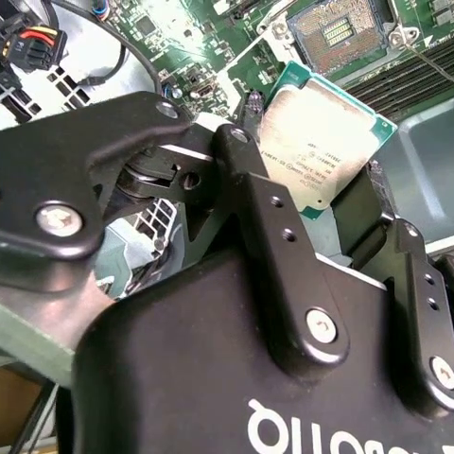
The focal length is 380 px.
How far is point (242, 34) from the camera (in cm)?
27.5
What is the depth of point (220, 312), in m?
0.068
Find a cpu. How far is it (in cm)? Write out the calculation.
Pixel: (321, 142)
Edges: (264, 112), (356, 173)
Apparent span = √((356 − 264)² + (173 − 112)²) = 110 px
Actual span ≈ 4.5 cm
Distance = focal length × actual span ÷ apparent span = 380 × 4.5 ÷ 110 = 15.5 cm
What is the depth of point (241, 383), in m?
0.060
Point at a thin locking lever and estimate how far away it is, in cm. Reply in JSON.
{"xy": [438, 69], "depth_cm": 28.3}
